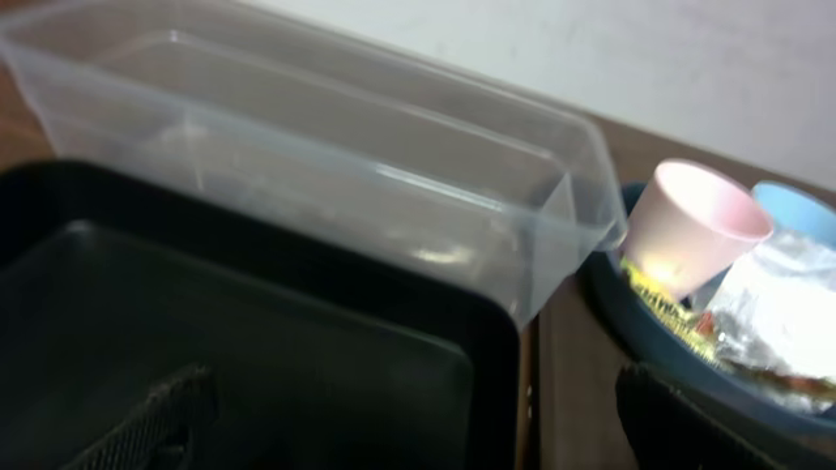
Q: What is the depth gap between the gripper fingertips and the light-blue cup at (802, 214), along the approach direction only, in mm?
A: ~204 mm.
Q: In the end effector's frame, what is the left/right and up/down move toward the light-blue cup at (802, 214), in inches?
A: 10.7 in right / 1.8 in down.
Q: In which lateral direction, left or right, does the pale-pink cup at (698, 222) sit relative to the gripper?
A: Right.
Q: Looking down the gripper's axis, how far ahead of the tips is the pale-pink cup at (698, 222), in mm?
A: ~150 mm.
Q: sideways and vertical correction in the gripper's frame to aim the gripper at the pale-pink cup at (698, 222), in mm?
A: 159 mm right / 27 mm down.
